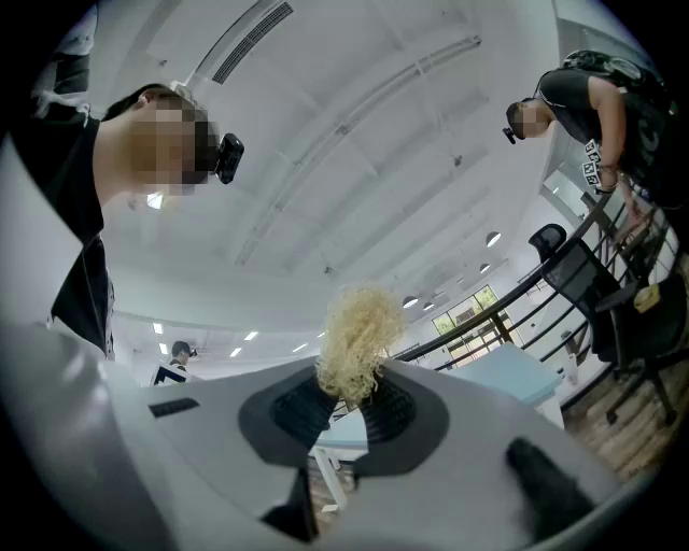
How long would a straight line from the spot at pixel x=303, y=194 to the spot at pixel x=289, y=147 be? Report lengths in m. Leave out the unit. 0.81
Which is further into the scene, the spot at pixel x=395, y=179 or the spot at pixel x=289, y=147? spot at pixel x=395, y=179
Estimate, in the real 3D scene, the distance from the spot at pixel x=395, y=179 to the spot at pixel x=291, y=306. Report lengths in m. Leave out the unit. 3.48
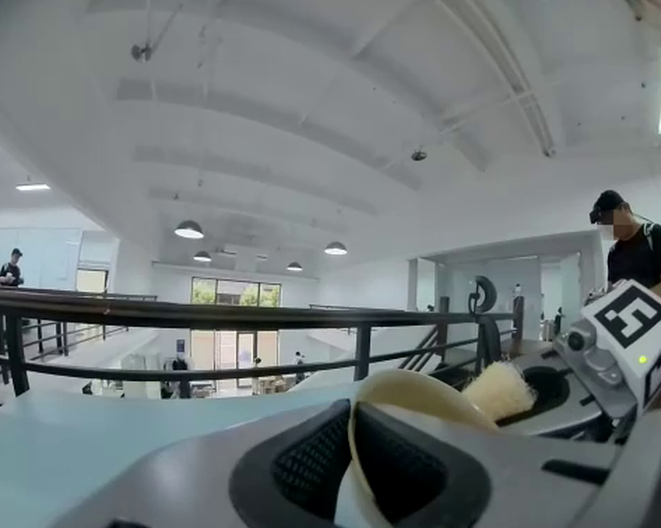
How long would a straight line from the spot at pixel x=386, y=130 to the spot at pixel x=264, y=414 be? Report lengths in m. Leave out the unit. 3.78
Which is further into the scene, the spot at pixel x=459, y=273 or the spot at pixel x=513, y=217? spot at pixel x=459, y=273
Estimate, in the real 3D scene, the distance from the spot at pixel x=459, y=273 to the spot at pixel x=513, y=217. Report lengths in m. Leave out the unit. 2.61
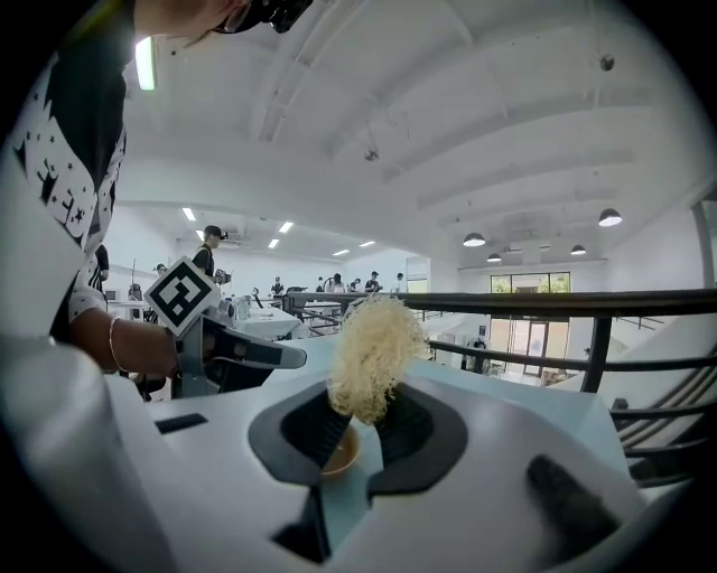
How long would a straight line from the spot at pixel x=430, y=364 to the spot at pixel x=434, y=290 be? Report lengths in m. Leave out the unit. 5.53
Which is further into the scene, the spot at pixel x=294, y=189 or the spot at pixel x=430, y=364? spot at pixel x=294, y=189
Estimate, in the real 3D scene, the distance from the spot at pixel x=427, y=327 to the spot at pixel x=425, y=160. Report lengths in m. Leave out the unit. 4.45
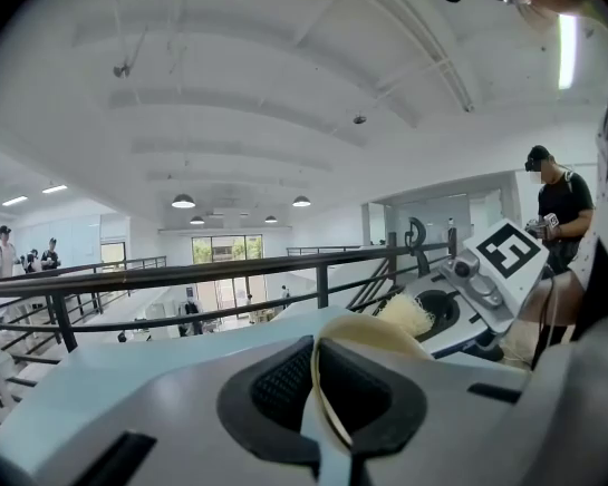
How long would a straight line from the spot at pixel x=189, y=158 to the spot at pixel x=298, y=158 be? Report lengths in m. Leave out the unit. 2.96
Which is further into the scene, the spot at pixel x=418, y=206 or the spot at pixel x=189, y=158? spot at pixel x=418, y=206
Estimate, in the real 3D scene, the distance from the spot at pixel x=423, y=340 to the spot at pixel x=418, y=206. Report lengths in m. Leave out the unit. 5.89
